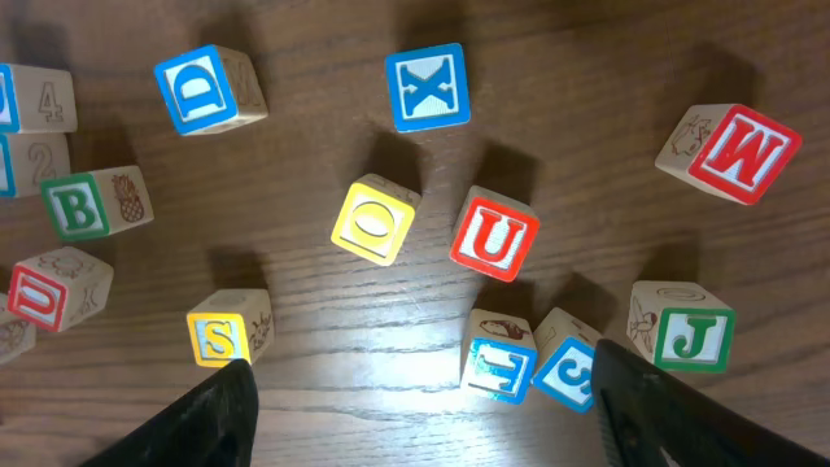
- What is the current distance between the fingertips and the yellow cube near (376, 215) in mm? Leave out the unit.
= 96
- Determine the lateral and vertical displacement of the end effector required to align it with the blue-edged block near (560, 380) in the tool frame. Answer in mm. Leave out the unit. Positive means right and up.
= (68, -70)
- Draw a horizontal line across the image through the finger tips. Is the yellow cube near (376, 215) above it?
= yes
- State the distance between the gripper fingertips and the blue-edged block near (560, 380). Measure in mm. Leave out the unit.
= 122
